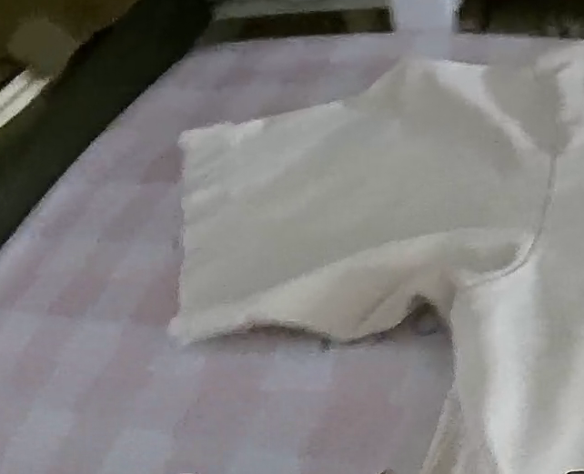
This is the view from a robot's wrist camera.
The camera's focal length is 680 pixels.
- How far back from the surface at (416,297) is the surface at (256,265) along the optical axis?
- 0.053 metres.
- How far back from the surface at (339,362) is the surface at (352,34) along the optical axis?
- 0.227 metres.
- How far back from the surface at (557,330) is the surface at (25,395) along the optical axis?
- 0.049 metres.
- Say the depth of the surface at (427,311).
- 0.263 metres.
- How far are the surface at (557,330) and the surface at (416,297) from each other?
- 0.055 metres.
